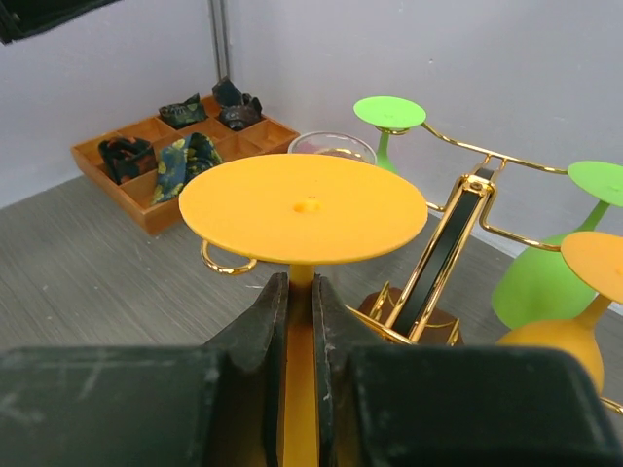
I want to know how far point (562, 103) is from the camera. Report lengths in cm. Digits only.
48.6
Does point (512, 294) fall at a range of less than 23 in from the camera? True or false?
true
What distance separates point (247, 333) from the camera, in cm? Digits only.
8.7
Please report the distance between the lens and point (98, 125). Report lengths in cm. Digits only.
74.6
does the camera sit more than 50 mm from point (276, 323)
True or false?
true
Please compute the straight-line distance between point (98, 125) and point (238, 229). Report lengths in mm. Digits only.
783
